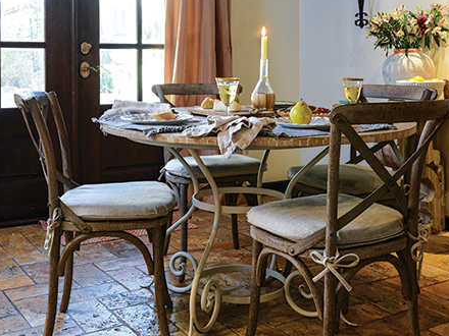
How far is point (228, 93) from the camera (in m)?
2.369
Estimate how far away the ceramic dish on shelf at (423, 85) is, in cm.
326.0
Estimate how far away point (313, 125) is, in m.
2.068
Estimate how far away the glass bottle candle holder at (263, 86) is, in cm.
240.6
